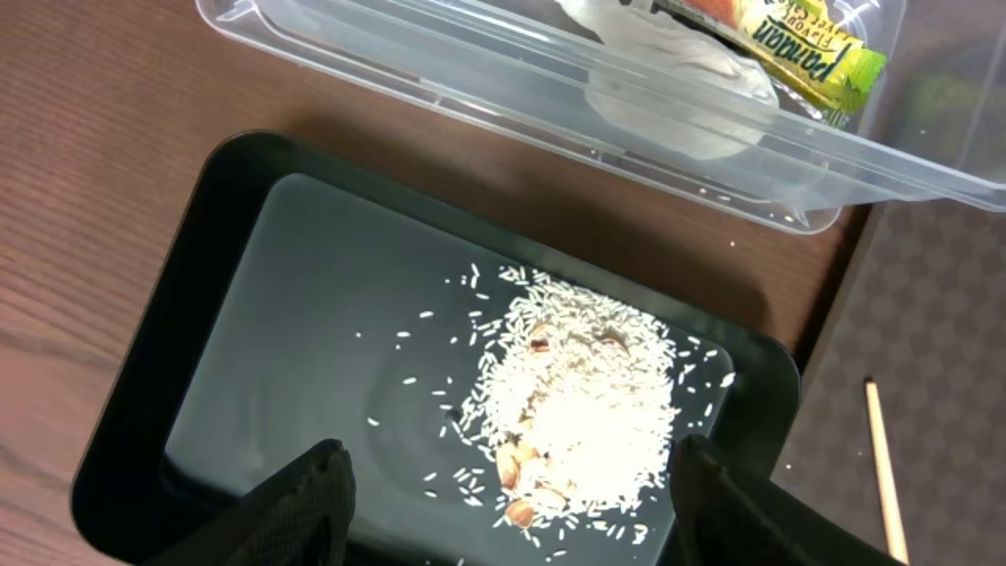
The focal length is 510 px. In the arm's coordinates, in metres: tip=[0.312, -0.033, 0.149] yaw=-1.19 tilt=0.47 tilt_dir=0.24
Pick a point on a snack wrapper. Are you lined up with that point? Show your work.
Snack wrapper: pixel (808, 52)
Where the gripper would land: (482, 356)
Gap right in the picture ~ 0.153 m
Gap up in the picture ~ 0.146 m
Picture right, in the arm's axes = (cos(yaw), sin(yaw)) = (cos(-1.19), sin(-1.19)) = (0.372, -0.928)
Picture up, in the arm's axes = (-sin(yaw), cos(yaw)) = (0.928, 0.372)
Move = gap right * picture right + gap up * picture up = 0.153 * (0.372, -0.928) + 0.146 * (0.928, 0.372) = (0.192, -0.088) m
Goal = tip + move = (0.312, -0.033) + (0.192, -0.088) = (0.504, -0.121) m
Distance to move = sqrt(0.192**2 + (-0.088)**2) = 0.211 m
Lined up (within 0.02 m)? 0.211 >= 0.02, so no
